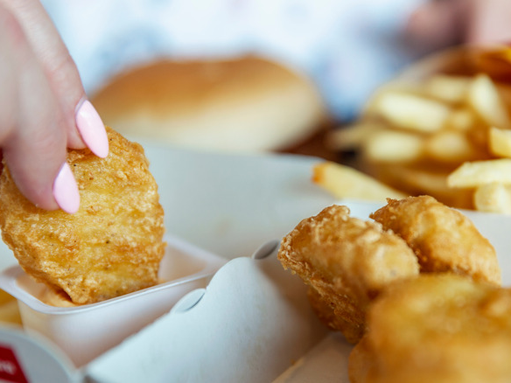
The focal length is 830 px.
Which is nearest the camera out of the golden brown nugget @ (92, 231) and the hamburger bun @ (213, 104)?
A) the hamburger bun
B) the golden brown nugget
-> B
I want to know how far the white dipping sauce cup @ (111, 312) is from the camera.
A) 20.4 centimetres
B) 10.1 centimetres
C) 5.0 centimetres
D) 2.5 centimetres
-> A
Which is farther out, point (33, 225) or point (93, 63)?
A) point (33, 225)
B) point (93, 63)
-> B
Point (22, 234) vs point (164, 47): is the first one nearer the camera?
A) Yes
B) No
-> A
